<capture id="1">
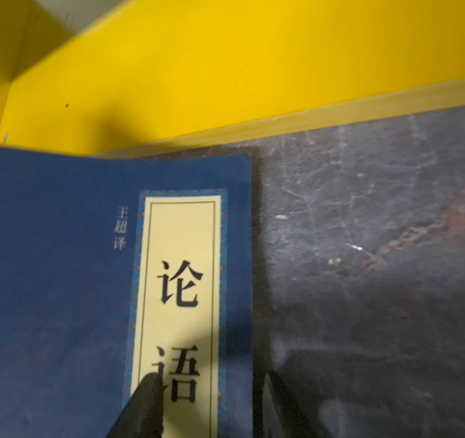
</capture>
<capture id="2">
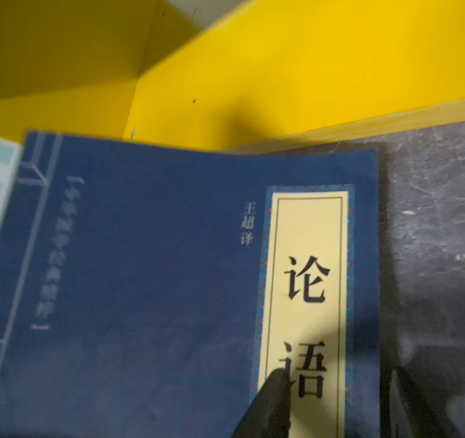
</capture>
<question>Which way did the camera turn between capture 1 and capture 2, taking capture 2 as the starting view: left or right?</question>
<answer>right</answer>
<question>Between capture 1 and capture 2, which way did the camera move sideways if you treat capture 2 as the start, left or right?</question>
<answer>right</answer>
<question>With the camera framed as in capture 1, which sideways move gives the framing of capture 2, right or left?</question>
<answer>left</answer>
